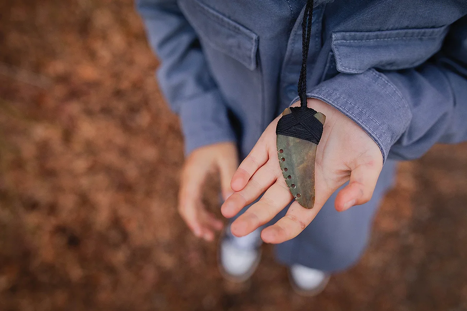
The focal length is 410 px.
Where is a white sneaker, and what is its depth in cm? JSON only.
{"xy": [239, 255], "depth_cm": 71.7}
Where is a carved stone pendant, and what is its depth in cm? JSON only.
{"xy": [299, 165], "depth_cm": 33.4}
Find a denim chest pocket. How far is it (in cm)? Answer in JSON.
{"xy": [384, 48], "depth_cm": 34.5}
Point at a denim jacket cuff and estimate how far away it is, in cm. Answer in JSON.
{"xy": [368, 104], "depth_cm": 33.3}
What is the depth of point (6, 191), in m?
0.74
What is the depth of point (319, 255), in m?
0.57
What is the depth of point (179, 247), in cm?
74.4
